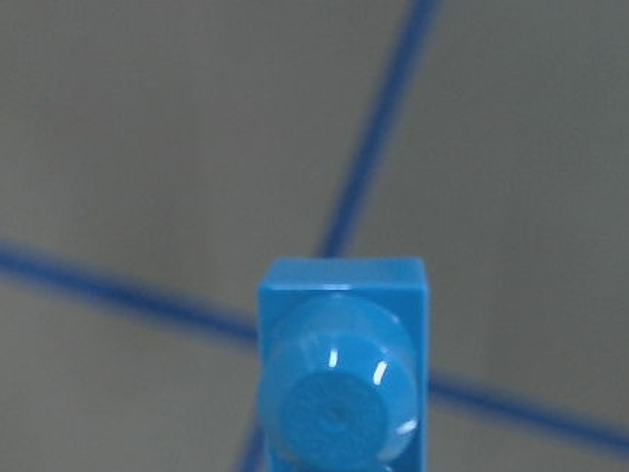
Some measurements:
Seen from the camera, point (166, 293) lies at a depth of 26.5 cm.
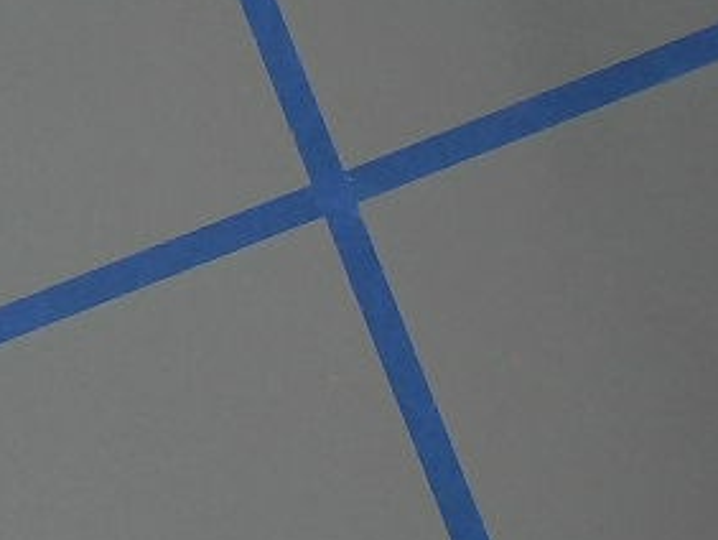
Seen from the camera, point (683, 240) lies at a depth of 33.7 cm.
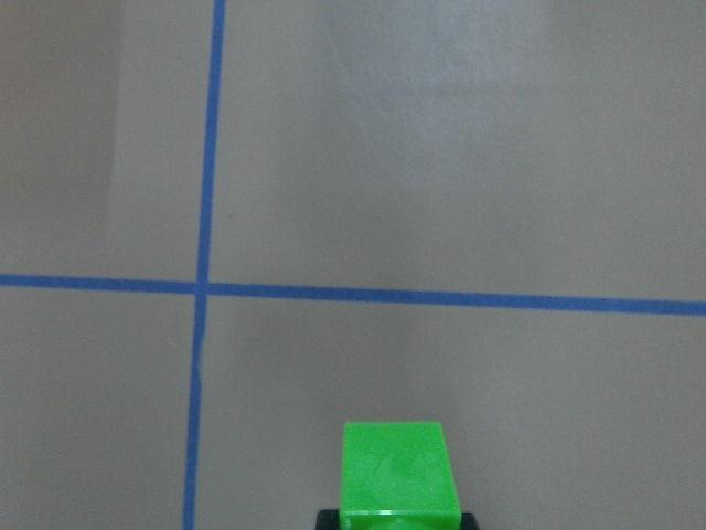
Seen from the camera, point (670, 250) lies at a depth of 36.0 cm.
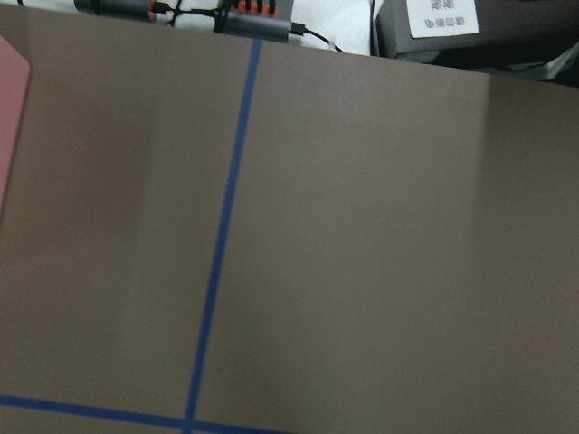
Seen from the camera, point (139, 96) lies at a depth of 42.8 cm.
